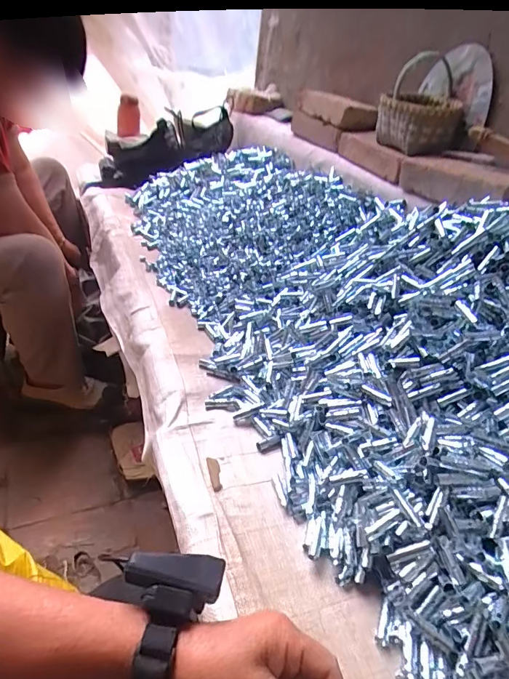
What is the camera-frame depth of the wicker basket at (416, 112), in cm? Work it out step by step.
Edge pixels: (421, 51), (421, 155)
True span parallel to the image plane ~ 20.7 cm
Span in the image = 155 - 51 = 104 px
Focal length ~ 430 px
Depth = focal length * true span / span in the image = 430 * 20.7 / 104 = 85.6 cm
